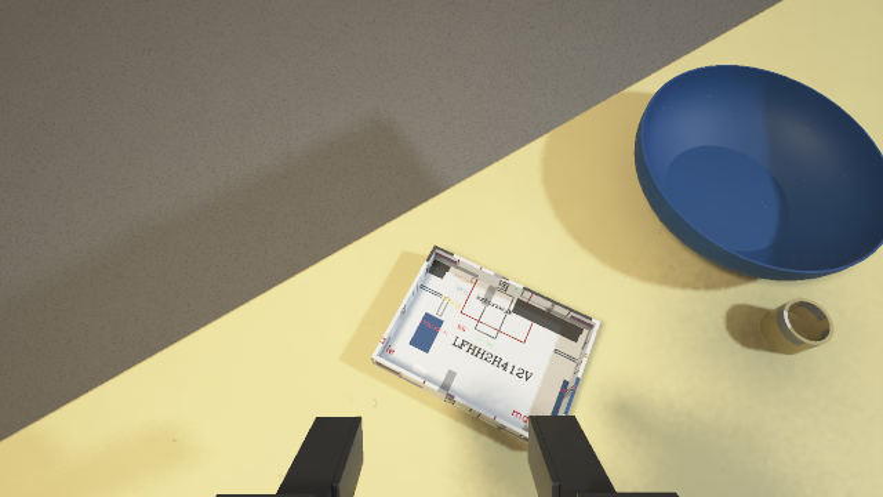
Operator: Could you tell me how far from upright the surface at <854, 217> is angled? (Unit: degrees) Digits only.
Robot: 34
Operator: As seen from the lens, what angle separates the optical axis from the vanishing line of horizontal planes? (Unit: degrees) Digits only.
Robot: 63
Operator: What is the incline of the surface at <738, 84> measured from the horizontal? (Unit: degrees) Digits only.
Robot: 74
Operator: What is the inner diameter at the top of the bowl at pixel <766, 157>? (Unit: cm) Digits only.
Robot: 16.3
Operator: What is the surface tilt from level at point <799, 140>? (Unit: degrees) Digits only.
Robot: 46
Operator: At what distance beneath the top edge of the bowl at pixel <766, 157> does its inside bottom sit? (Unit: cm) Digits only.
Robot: 4.6
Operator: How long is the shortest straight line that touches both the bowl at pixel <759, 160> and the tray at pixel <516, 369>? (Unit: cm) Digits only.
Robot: 7.5
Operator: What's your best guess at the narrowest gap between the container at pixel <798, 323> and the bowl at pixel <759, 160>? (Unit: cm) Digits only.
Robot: 1.1
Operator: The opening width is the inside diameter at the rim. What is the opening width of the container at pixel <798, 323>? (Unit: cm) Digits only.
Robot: 2.6
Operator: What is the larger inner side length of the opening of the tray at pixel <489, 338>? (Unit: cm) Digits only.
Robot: 10.8
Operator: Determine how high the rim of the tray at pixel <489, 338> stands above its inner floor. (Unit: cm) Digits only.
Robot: 1.5
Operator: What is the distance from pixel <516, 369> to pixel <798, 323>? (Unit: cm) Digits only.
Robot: 18.8
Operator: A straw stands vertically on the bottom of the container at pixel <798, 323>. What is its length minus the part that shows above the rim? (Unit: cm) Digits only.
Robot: 1.8
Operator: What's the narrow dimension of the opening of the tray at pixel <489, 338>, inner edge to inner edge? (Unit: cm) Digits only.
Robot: 7.7
